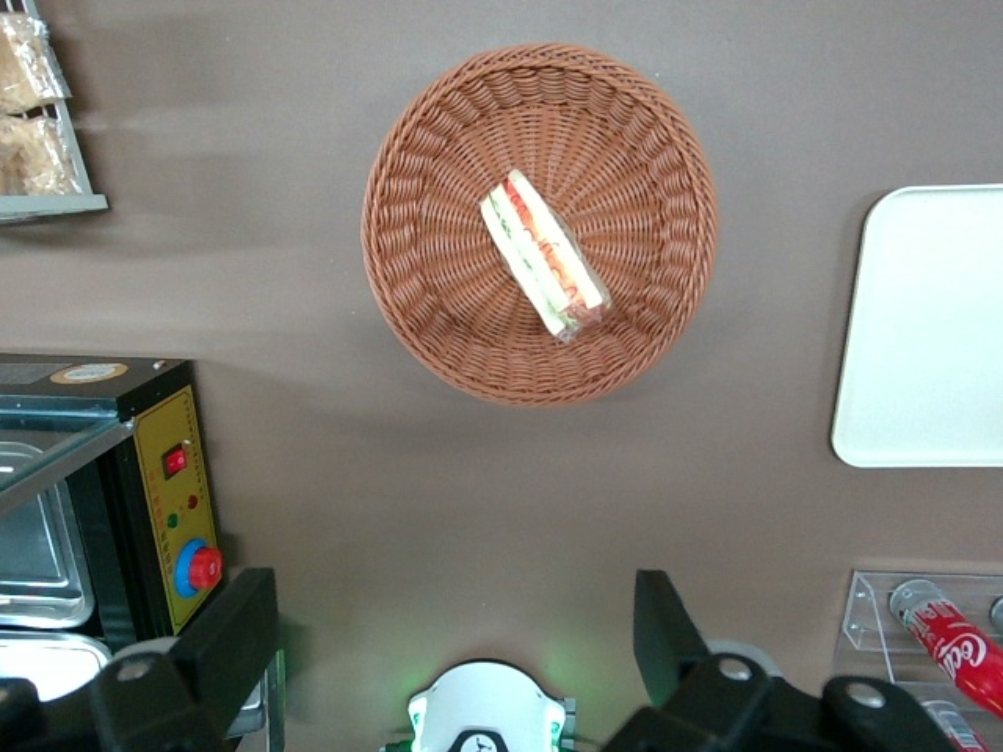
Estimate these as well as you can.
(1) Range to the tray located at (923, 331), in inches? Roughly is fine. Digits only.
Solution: 22
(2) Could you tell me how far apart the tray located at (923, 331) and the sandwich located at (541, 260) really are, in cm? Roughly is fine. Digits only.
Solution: 38
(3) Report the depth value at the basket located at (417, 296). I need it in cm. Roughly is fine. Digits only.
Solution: 56
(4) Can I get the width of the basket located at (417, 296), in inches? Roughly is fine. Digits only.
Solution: 12
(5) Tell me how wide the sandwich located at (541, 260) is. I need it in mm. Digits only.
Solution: 53
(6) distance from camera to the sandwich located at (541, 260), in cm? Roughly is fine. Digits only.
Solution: 47
